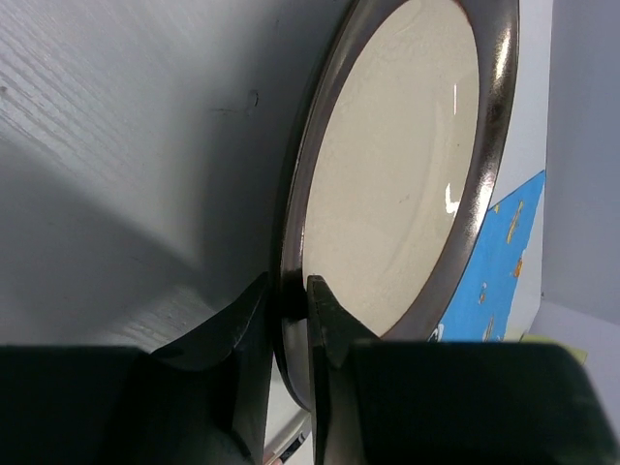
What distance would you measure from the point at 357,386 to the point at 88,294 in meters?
0.103

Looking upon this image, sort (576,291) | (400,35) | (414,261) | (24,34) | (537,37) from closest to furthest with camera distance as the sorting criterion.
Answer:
(24,34)
(400,35)
(414,261)
(537,37)
(576,291)

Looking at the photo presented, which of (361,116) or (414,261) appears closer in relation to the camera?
(361,116)

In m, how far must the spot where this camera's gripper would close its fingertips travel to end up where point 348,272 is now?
0.048

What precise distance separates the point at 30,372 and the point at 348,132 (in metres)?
0.145

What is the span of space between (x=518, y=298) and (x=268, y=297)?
64.3cm

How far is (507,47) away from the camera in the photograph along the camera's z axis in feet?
0.715

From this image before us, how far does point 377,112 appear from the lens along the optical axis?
6.65 inches

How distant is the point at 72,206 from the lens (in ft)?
0.331

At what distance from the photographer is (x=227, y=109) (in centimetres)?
12.8

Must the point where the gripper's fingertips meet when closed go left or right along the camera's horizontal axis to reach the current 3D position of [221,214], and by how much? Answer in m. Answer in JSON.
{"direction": "left", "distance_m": 0.025}

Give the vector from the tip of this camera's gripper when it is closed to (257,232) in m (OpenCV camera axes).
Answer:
(-0.014, -0.019, 0.004)

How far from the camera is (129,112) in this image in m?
0.105

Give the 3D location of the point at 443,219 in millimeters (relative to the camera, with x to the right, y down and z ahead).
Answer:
(90, -13, 248)

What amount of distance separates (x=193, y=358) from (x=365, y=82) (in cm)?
13.2

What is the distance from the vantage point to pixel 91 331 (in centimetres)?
11.4

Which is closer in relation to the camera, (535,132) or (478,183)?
(478,183)

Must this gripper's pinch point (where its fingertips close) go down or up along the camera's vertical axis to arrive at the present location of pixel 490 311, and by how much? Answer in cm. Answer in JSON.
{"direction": "down", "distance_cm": 7.8}

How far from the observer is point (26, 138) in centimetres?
9.0

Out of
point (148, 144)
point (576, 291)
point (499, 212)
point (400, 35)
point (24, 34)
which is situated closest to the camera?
point (24, 34)

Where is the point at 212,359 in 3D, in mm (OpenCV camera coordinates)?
(-16, 21, 66)

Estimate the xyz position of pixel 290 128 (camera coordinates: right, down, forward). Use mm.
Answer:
(-6, -44, 151)

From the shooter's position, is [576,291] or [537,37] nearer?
[537,37]

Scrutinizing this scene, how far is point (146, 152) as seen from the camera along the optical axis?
0.112 metres

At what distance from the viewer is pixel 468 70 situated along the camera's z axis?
21.2cm

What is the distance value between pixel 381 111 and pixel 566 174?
20.79 inches
